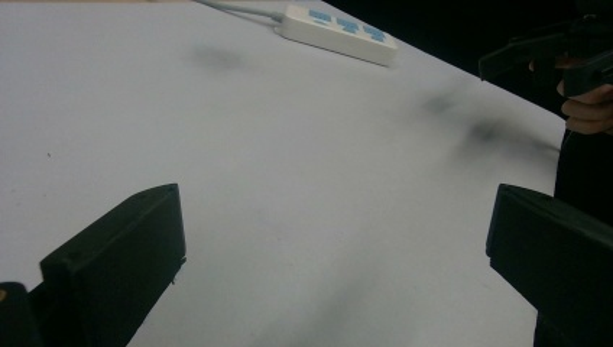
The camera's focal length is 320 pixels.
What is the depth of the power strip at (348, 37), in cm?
44.5
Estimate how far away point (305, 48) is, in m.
0.423
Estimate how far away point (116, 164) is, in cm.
19.2
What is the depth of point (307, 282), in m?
0.167
